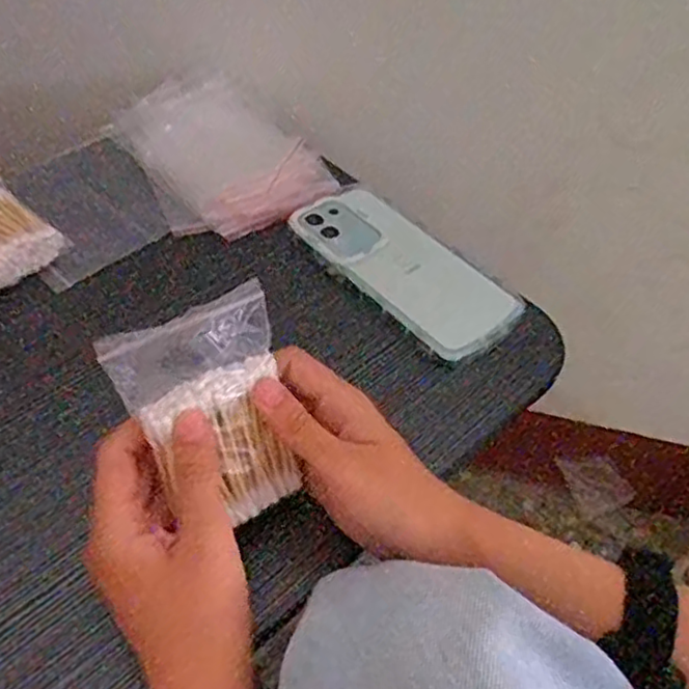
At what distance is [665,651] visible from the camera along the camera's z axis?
0.955 ft

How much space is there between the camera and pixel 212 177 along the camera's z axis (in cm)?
49.9

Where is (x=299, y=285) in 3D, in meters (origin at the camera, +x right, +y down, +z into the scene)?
(-0.031, -0.040, 0.477)

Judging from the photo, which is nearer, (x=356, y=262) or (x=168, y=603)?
(x=168, y=603)

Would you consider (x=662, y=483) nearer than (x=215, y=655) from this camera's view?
No

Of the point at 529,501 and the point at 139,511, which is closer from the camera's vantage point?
the point at 139,511

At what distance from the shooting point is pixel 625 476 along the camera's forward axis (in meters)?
0.866

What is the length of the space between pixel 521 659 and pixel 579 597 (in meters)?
0.060

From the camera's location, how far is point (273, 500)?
33.8 centimetres

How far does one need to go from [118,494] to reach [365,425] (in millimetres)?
114

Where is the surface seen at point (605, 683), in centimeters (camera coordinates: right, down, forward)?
(10.2, 13.3, 27.2)

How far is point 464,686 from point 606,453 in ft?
2.262

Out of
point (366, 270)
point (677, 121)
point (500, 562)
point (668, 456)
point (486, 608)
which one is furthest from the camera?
point (668, 456)

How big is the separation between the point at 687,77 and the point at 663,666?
390 mm

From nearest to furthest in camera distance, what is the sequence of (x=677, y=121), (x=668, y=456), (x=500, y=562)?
(x=500, y=562), (x=677, y=121), (x=668, y=456)

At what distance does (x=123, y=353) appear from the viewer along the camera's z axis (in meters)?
0.302

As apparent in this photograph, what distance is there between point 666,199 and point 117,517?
50.5 centimetres

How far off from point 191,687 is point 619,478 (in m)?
0.728

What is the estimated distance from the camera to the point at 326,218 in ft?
1.609

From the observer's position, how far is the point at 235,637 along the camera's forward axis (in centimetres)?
27.8

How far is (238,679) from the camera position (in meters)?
0.272

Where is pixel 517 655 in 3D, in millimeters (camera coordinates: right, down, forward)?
(63, 113, 252)

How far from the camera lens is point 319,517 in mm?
348
